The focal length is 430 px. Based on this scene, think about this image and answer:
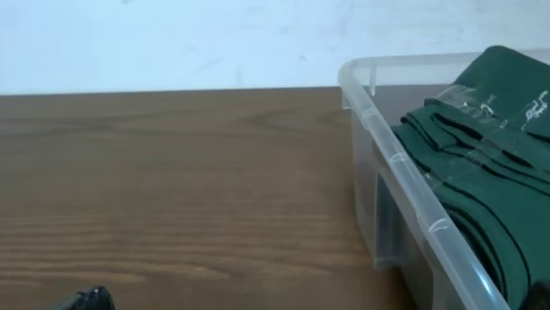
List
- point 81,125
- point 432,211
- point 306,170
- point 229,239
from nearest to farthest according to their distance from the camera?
point 432,211 → point 229,239 → point 306,170 → point 81,125

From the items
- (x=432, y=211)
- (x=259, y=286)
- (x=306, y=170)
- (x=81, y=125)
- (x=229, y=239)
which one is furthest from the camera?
(x=81, y=125)

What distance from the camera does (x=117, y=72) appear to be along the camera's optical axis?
0.619 metres

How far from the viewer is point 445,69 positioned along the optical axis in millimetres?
327

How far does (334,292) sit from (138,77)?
0.444 meters

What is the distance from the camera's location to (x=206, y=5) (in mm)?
563

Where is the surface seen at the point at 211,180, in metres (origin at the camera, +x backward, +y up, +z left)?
(-0.436, -0.026, 0.062)

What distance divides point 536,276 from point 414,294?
0.143 meters

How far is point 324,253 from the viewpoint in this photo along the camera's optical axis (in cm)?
34.0

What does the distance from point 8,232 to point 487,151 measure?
384mm

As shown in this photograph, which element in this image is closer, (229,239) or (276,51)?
(229,239)

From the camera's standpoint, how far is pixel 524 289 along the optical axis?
0.156 m

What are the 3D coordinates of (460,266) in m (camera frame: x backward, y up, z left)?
(-0.147, -0.040, -0.066)

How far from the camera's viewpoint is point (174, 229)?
376mm

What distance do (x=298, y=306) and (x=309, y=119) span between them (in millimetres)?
281

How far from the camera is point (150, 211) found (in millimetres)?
399

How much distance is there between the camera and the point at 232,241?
359 mm

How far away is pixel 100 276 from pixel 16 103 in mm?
393

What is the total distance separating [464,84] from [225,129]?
0.320 m

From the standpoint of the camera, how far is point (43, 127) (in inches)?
21.65

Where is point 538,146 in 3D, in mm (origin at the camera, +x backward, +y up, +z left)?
(-194, 4, -125)

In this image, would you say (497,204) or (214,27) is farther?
(214,27)

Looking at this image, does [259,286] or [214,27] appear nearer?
[259,286]
